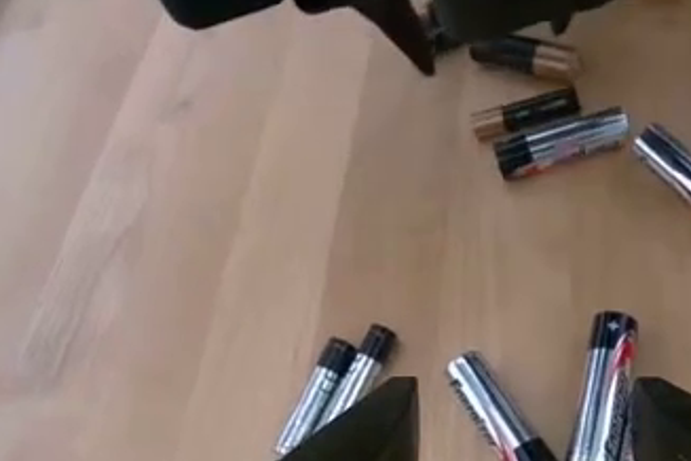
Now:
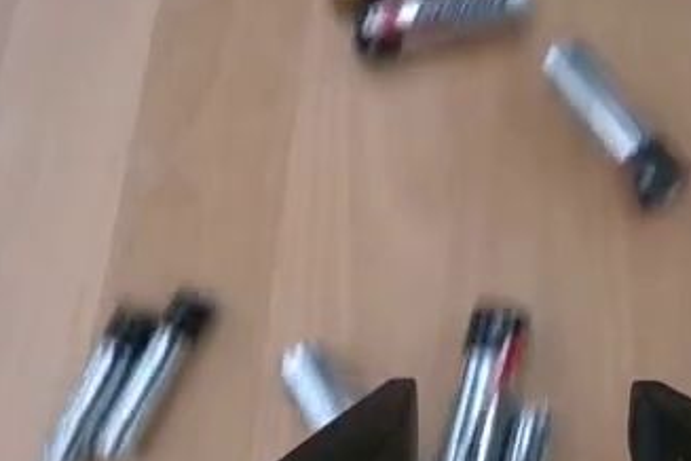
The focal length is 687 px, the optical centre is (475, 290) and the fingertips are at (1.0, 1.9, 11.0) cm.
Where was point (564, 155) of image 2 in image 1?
[658, 213]
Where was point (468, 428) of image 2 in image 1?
[594, 405]
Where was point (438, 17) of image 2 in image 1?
[557, 139]
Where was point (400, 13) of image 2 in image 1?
[528, 140]
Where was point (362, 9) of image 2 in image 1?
[499, 138]
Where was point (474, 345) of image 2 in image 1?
[595, 346]
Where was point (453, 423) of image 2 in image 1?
[582, 402]
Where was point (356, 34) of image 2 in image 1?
[495, 154]
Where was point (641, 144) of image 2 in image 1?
out of view
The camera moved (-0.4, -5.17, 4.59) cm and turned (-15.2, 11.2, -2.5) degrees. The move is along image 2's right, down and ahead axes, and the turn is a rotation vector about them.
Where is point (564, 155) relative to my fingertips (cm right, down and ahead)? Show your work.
Same point in image 1: (658, 213)
Lens distortion: small
With the camera's turn undone = (658, 213) rotated by (15.2, -11.2, 2.5) degrees = (533, 29)
Disparity in y = 29 - 155 = -126 px
Pixels from centre = 29 - 290 = -261 px
Depth = (focal length * move down - pixels from centre * move ahead) / disparity = (687 * (-5.17) - (-261) * 4.59) / (-126) = (-3551.79 - (-1197.99)) / (-126) = -2353.8 / (-126) = 18.7 cm
Right of the camera = (x - centre x) * depth / focal length = (564 - 475) * 18.7 / 687 = 2.4 cm
Down from the camera = (y - centre y) * depth / focal length = (155 - 290) * 18.7 / 687 = -3.7 cm
Offset = (right, down, depth) - fingertips = (2.4, -3.7, 18.7) - (1.0, 1.9, 11.0) = (1.4, -5.6, 7.7) cm
Is that point where the fingertips would close? no
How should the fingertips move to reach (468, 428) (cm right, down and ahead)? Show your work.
Same point in image 1: (594, 405)
Lens distortion: small
With the camera's turn undone = (594, 405) rotated by (15.2, -11.2, 2.5) degrees = (456, 223)
Disparity in y = 223 - 428 = -205 px
Pixels from centre = 223 - 290 = -67 px
Depth = (focal length * move down - pixels from centre * move ahead) / disparity = (687 * (-5.17) - (-67) * 4.59) / (-205) = (-3551.79 - (-307.53)) / (-205) = -3244.26 / (-205) = 15.8 cm
Right of the camera = (x - centre x) * depth / focal length = (468 - 475) * 15.8 / 687 = -0.2 cm
Down from the camera = (y - centre y) * depth / focal length = (428 - 290) * 15.8 / 687 = 3.2 cm
Offset = (right, down, depth) - fingertips = (-0.2, 3.2, 15.8) - (1.0, 1.9, 11.0) = (-1.2, 1.3, 4.8) cm
Is that point where the fingertips would close? no
